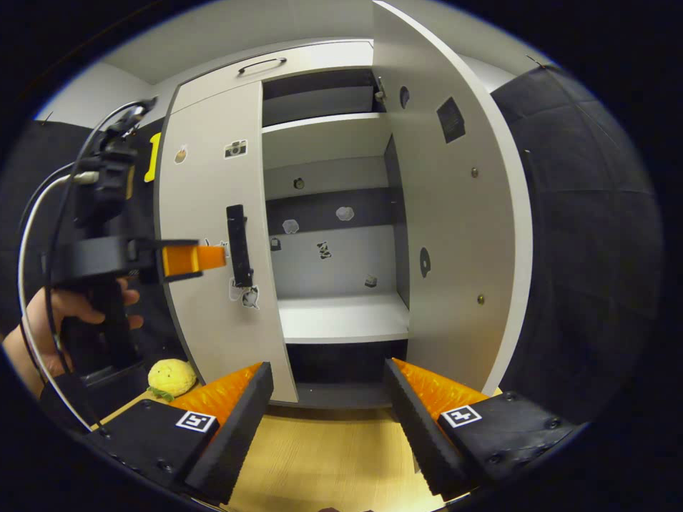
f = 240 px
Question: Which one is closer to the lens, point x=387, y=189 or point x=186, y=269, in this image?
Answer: Point x=186, y=269 sits closer.

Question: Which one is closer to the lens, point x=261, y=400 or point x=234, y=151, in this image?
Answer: Point x=261, y=400 sits closer.

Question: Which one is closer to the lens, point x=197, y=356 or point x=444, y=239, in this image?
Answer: Point x=444, y=239 sits closer.

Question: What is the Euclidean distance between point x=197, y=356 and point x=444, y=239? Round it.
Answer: Approximately 49 centimetres.

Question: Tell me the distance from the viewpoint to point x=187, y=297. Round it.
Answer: That's 36 centimetres.

